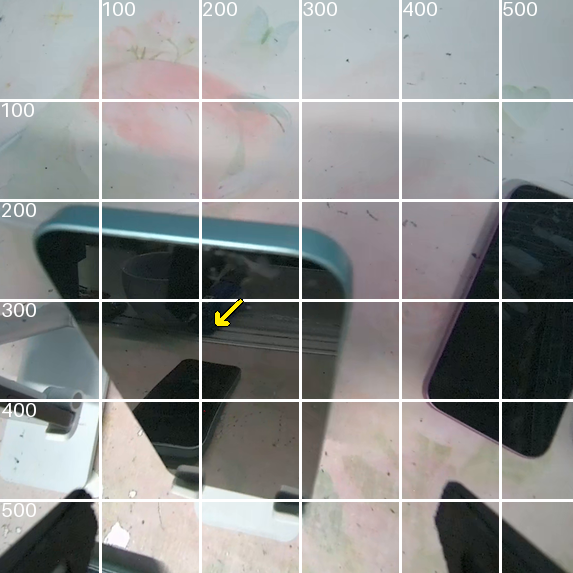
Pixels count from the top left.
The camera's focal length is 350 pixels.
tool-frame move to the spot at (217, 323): 0.9 centimeters to the left, then 4.6 centimeters up, then 1.0 centimeters forward.
